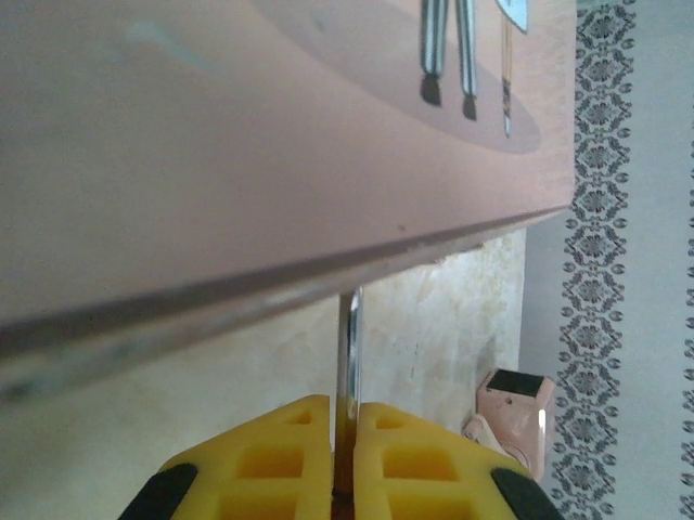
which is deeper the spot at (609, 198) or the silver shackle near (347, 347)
The spot at (609, 198).
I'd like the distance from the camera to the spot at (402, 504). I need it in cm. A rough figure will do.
Approx. 6cm.
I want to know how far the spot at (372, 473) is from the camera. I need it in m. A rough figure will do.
Approx. 0.06m.
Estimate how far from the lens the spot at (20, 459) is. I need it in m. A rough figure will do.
Approx. 0.09m.
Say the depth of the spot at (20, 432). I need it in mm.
Approx. 89mm.
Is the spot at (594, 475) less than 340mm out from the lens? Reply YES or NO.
NO.
